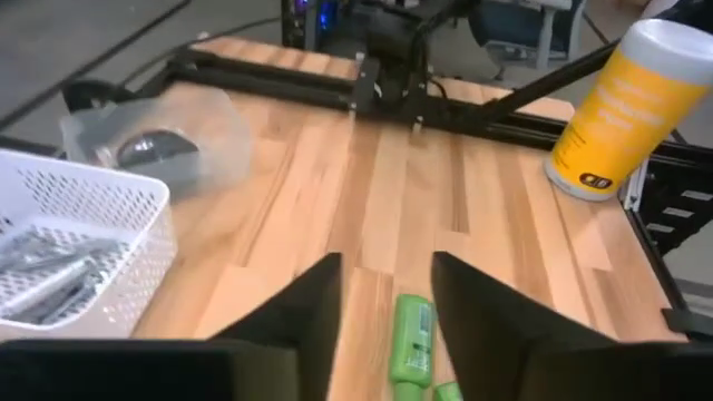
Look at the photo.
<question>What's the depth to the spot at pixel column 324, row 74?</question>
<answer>0.663 m</answer>
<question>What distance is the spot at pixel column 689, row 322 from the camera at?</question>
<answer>0.377 m</answer>
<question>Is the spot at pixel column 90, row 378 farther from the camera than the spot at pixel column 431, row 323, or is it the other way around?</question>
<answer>The spot at pixel column 431, row 323</answer>
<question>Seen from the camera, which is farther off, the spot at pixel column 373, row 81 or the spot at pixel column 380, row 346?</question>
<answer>The spot at pixel column 373, row 81</answer>
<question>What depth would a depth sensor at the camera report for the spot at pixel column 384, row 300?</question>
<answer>0.361 m</answer>
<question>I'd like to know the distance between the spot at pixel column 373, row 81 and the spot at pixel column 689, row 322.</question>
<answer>0.510 m</answer>
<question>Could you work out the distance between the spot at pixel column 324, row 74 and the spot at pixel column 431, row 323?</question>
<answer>0.500 m</answer>
